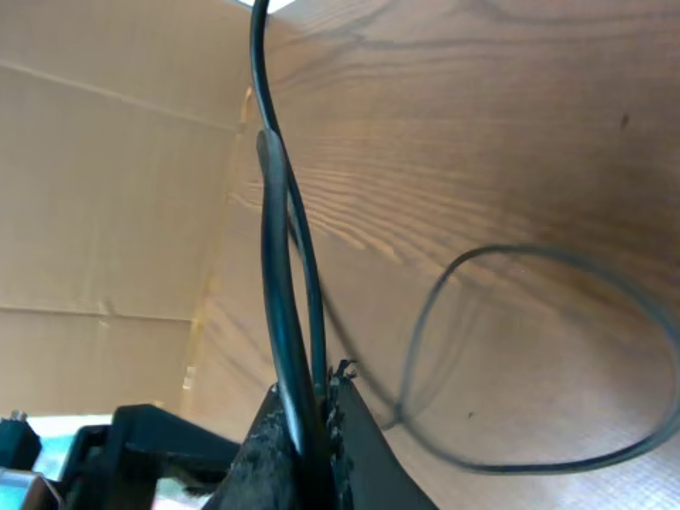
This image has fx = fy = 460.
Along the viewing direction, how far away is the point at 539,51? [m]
0.364 m or so.
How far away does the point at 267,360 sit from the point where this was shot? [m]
The depth is 0.646 m.
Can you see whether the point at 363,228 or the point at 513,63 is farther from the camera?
It's the point at 363,228.
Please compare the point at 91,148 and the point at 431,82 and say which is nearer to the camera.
The point at 431,82 is nearer.
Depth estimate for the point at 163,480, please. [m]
Around 0.205 m.
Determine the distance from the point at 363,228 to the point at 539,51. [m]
The distance is about 0.231 m.
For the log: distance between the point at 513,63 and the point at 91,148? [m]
Roughly 0.647 m.
